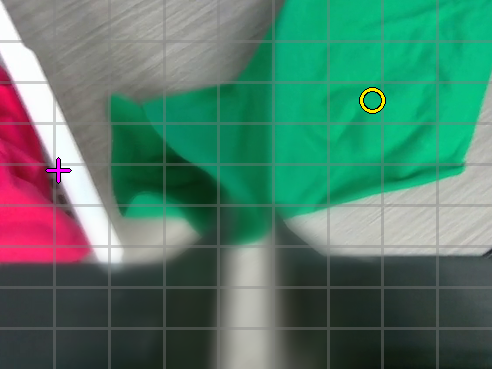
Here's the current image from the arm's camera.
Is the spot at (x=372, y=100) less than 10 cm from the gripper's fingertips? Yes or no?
no
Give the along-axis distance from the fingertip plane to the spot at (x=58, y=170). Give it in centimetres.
4.9 cm
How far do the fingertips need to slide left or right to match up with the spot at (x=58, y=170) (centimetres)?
left: 11.9 cm
